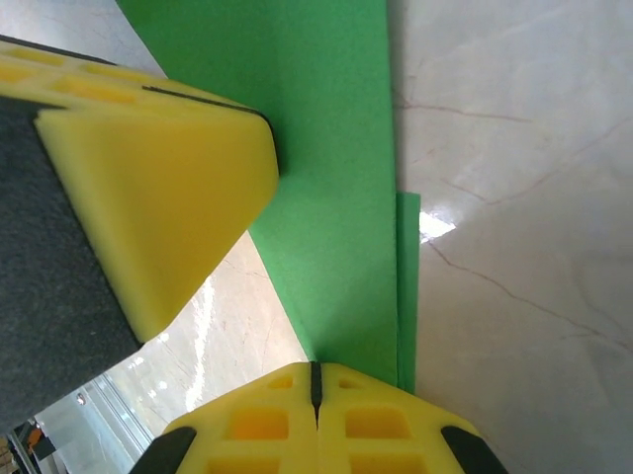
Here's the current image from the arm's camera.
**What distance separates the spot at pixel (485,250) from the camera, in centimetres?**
5.8 cm

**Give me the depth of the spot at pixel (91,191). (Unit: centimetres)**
4.5 cm

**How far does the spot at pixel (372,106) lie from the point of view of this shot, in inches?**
2.4 in

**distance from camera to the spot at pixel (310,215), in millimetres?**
77 mm

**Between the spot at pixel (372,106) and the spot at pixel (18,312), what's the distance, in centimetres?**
5.7 cm

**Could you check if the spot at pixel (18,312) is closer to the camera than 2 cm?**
no

